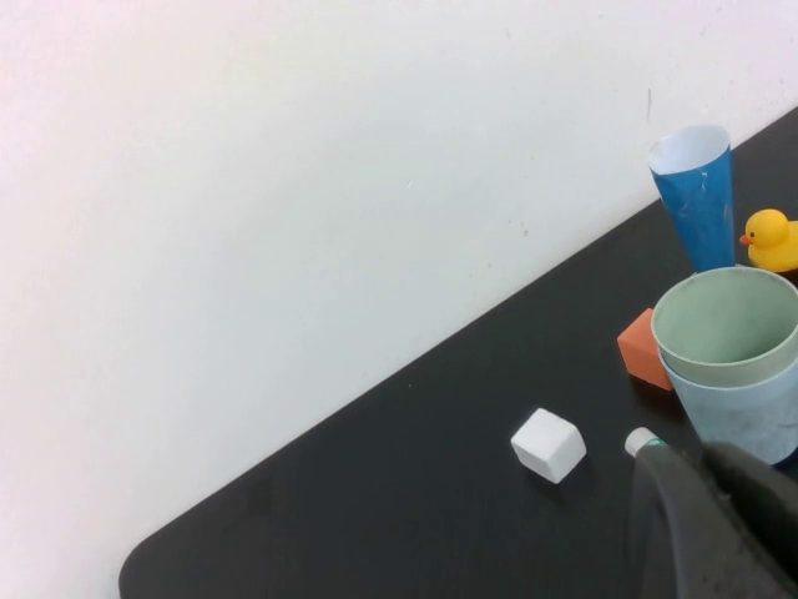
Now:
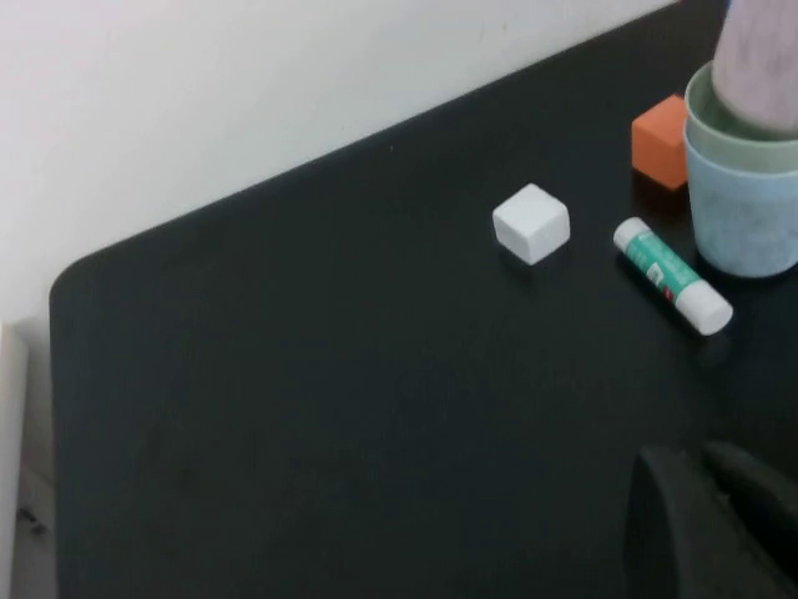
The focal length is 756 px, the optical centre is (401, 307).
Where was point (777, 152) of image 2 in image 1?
[743, 369]
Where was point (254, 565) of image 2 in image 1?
out of view
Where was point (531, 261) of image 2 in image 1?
[556, 480]
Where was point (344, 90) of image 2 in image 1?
[361, 343]
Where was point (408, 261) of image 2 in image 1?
[444, 495]
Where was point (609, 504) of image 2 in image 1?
out of view
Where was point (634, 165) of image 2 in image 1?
[629, 372]
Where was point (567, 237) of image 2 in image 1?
[584, 452]
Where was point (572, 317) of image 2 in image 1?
[605, 532]
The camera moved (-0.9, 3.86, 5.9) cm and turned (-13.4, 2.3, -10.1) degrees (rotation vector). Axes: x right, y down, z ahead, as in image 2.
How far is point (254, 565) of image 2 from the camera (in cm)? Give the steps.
Match in image 1: out of view, so can't triangulate
Depth ~ 39.3 cm
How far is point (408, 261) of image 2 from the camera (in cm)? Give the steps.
Match in image 1: (444, 495)
Lens distortion: small
Without the rotation = (444, 495) rotated by (13.4, -2.3, 10.1) degrees = (396, 317)
Disparity in y = 317 - 261 = 56 px
Pixels from centre = 317 - 307 = 10 px
Depth = (focal length * move down - pixels from centre * move ahead) / disparity = (756 * 3.86 - 10 * 5.9) / 56 = (2918.16 - 59) / 56 = 2859.16 / 56 = 51.1 cm
